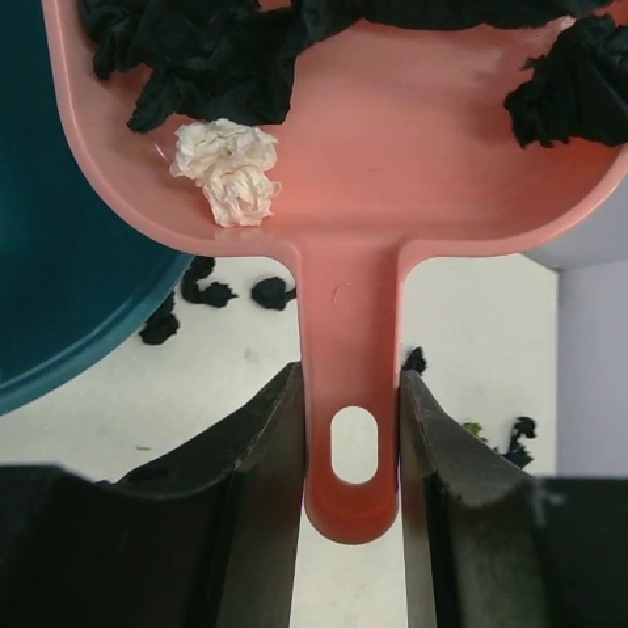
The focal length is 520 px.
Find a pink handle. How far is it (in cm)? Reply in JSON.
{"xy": [349, 279], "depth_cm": 13.0}
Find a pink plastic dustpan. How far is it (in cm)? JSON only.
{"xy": [404, 169], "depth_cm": 14.1}
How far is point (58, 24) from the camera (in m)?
0.118
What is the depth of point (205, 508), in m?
0.055
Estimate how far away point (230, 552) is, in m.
0.064
